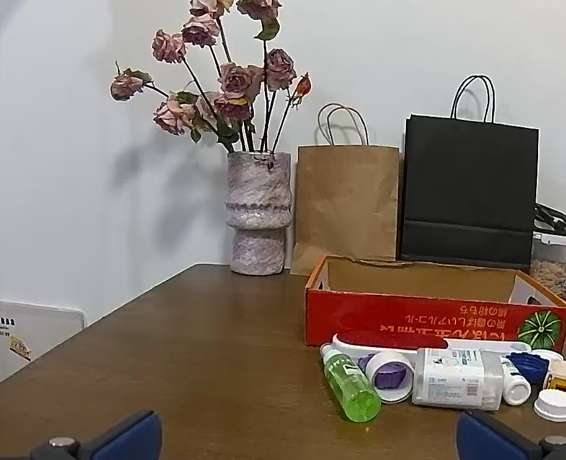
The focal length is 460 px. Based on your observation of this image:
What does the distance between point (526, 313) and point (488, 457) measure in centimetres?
44.7

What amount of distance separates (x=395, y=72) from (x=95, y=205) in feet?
2.501

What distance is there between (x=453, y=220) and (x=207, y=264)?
0.517m

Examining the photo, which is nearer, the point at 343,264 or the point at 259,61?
the point at 343,264

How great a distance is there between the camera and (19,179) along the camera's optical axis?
1130mm

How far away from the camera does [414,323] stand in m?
0.508

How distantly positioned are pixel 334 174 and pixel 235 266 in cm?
27.0

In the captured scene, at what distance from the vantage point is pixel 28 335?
1.177 meters

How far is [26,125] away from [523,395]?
49.66 inches

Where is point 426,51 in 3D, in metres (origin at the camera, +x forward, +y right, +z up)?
(0.893, 0.292, 0.384)

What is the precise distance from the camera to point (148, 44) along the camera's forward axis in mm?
1012

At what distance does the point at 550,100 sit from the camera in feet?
2.788

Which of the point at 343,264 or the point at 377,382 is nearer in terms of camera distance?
the point at 377,382

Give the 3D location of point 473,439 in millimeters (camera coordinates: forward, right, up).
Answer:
(116, 55, -60)

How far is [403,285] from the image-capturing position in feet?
2.391

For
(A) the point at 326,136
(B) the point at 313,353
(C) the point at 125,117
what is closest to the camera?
(B) the point at 313,353

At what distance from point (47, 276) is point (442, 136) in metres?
1.033

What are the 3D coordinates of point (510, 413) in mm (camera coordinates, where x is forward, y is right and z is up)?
(369, 212, -165)

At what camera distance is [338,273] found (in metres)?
0.739

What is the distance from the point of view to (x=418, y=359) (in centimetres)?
41.0

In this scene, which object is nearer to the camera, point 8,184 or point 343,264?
point 343,264

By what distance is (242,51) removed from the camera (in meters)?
0.972

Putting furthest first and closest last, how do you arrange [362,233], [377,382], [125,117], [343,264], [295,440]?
[125,117] → [362,233] → [343,264] → [377,382] → [295,440]
